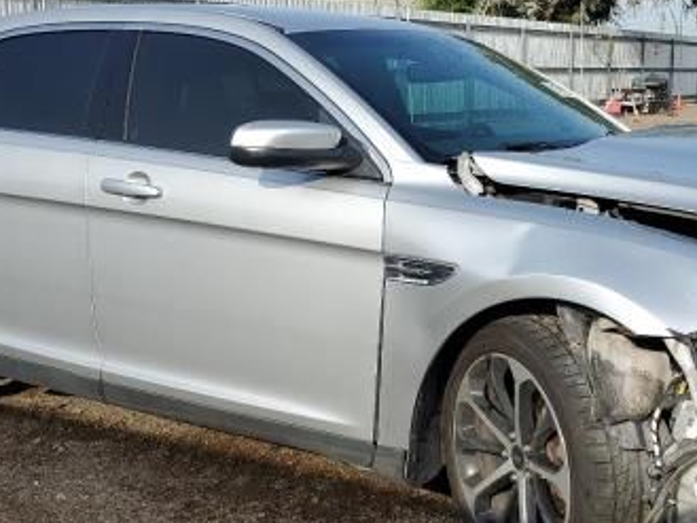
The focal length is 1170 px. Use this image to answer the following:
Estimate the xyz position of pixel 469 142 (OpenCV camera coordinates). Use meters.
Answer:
(0.40, -0.40, 3.91)

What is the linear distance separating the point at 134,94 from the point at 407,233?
138cm

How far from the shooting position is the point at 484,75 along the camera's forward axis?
14.9ft

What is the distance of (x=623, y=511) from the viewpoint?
3092 millimetres

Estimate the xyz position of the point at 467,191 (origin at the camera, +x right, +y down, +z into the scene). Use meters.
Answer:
(0.36, -0.21, 3.55)

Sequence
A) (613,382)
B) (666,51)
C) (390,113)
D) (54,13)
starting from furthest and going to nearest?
(666,51)
(54,13)
(390,113)
(613,382)

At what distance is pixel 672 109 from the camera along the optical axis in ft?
114

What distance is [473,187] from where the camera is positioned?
3551 millimetres

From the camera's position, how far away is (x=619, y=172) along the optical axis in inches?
133

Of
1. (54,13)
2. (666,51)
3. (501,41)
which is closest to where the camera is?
(54,13)

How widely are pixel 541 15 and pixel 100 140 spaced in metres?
33.6

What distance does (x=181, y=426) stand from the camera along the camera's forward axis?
5072 millimetres

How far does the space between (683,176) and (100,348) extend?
2222mm

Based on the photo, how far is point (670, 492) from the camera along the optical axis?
3.00 m

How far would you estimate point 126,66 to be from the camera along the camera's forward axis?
14.6 feet

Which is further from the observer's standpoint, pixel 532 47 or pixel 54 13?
pixel 532 47

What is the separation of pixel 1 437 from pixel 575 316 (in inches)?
110

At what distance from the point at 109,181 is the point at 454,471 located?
1645mm

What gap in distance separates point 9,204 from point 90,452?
1.04m

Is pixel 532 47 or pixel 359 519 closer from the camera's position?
pixel 359 519

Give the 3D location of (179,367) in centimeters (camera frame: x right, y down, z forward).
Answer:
(-59, 37, 415)

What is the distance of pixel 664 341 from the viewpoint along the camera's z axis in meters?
3.07

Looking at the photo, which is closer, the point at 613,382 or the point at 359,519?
the point at 613,382
